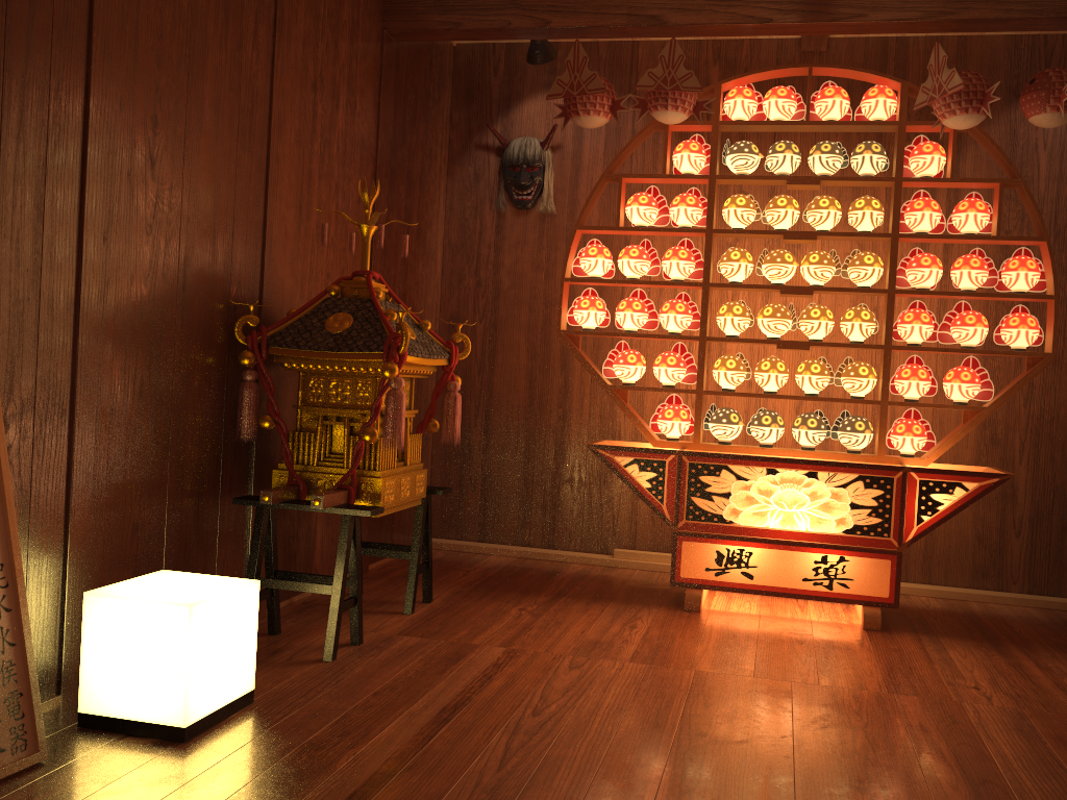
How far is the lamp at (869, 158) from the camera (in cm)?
368.8
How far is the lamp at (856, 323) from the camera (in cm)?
370.0
